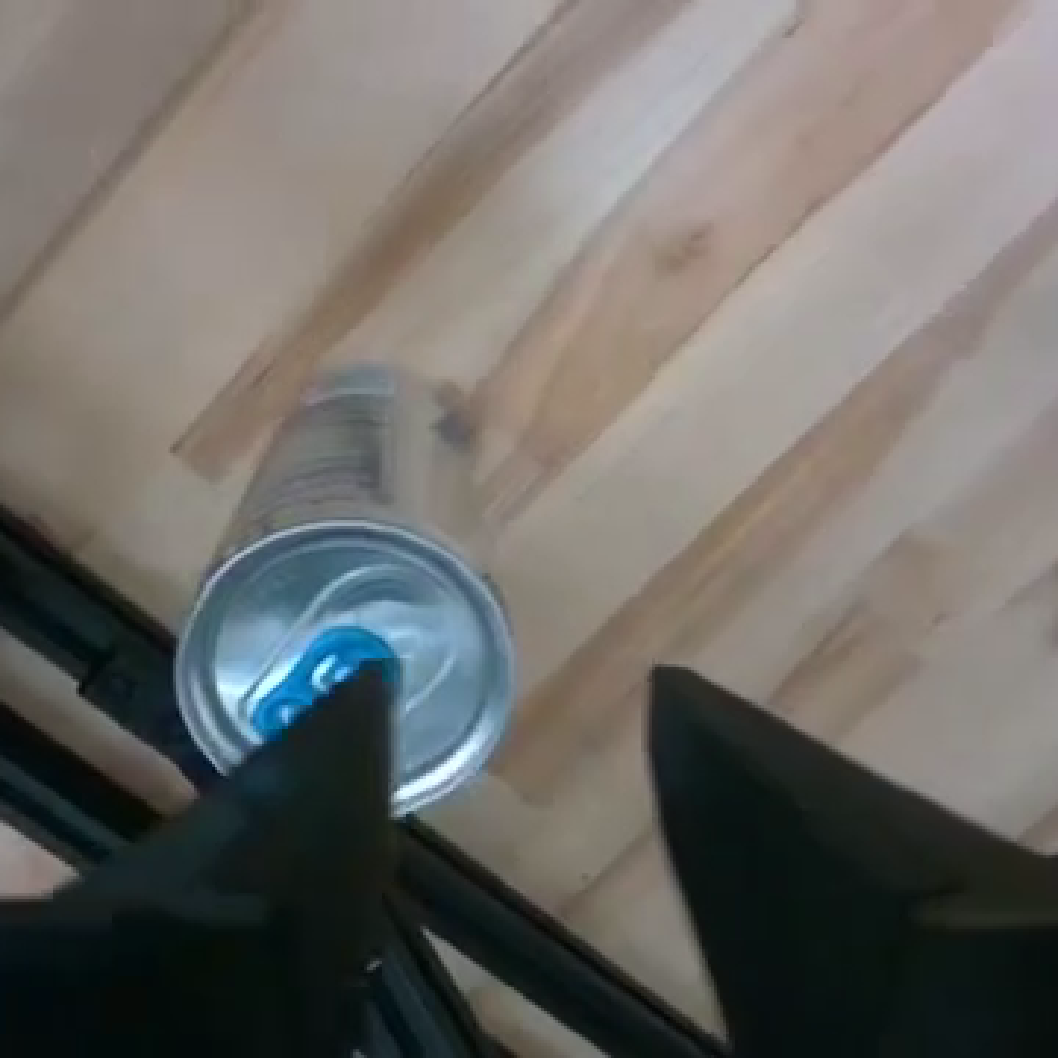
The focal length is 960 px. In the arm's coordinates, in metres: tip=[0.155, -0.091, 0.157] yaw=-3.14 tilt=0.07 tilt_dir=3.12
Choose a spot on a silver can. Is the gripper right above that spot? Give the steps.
Silver can: pixel (348, 586)
Spot straight below the gripper: (488, 583)
Error right in the image ≈ -0.021 m
Error up in the image ≈ 0.000 m
Image right, in the arm's axes = (cos(yaw), sin(yaw)) = (cos(-3.14), sin(-3.14)) = (-1.000, -0.002)
Image up, in the arm's axes = (-sin(yaw), cos(yaw)) = (0.002, -1.000)
Move = error right * image right + error up * image up = -0.021 * (-1.000, -0.002) + 0.000 * (0.002, -1.000) = (0.021, 0.000) m
New position = tip + move = (0.155, -0.091) + (0.021, 0.000) = (0.176, -0.091) m
Distance to move = sqrt(0.021^2 + 0.000^2) = 0.021 m
Lined up (within 0.02 m)? 0.021 >= 0.02, so no
